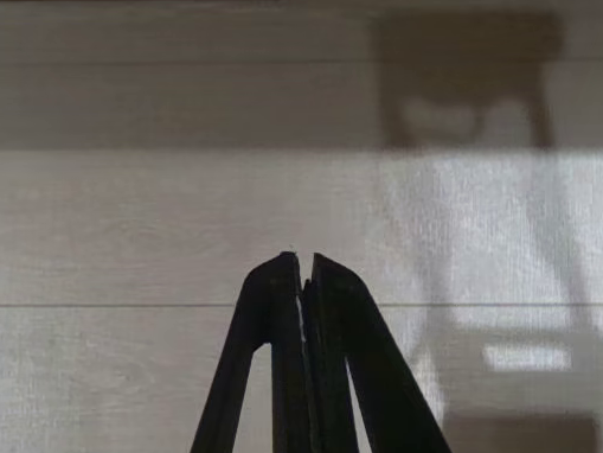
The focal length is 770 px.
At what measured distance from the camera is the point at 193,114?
24.67 inches

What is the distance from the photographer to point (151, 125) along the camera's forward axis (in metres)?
0.623

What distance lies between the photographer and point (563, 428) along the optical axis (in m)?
0.599

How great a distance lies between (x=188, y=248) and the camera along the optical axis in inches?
23.88

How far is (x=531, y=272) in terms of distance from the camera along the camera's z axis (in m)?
0.619

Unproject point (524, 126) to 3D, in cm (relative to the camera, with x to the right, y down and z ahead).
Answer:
(17.4, -7.8, 64.0)

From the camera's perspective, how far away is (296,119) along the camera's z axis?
631mm

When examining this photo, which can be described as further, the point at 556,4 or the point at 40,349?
the point at 556,4

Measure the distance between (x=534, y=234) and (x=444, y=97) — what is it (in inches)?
5.08

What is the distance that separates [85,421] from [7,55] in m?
0.302

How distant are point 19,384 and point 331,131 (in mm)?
317

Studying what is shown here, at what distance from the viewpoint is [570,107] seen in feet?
2.114

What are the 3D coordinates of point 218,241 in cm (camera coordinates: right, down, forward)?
(-6.6, 1.1, 60.9)

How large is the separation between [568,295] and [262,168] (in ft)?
0.848

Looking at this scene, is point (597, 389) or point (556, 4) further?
point (556, 4)

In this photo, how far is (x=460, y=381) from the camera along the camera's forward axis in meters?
0.601

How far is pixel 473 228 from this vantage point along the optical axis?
2.044ft

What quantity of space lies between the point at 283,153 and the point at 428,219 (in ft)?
0.411

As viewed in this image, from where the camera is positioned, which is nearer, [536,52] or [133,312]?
[133,312]

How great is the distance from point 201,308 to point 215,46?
211mm

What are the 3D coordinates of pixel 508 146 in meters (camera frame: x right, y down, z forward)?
(0.162, -0.062, 0.636)
